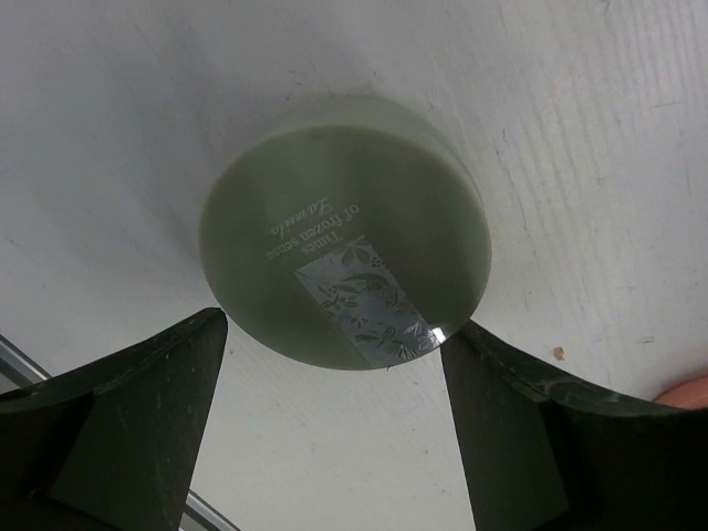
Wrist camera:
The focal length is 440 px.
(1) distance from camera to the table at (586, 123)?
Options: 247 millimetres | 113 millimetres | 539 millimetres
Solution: 113 millimetres
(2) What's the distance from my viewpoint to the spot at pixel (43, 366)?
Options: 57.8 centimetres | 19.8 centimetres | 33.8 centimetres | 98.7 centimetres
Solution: 19.8 centimetres
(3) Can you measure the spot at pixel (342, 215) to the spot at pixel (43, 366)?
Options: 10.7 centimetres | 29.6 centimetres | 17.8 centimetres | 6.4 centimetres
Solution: 17.8 centimetres
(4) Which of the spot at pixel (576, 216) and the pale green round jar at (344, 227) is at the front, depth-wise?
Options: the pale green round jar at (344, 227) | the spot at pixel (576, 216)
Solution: the pale green round jar at (344, 227)
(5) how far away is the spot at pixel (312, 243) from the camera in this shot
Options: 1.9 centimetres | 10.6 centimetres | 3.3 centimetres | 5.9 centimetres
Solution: 10.6 centimetres
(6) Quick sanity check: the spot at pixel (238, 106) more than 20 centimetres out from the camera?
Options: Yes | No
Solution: No
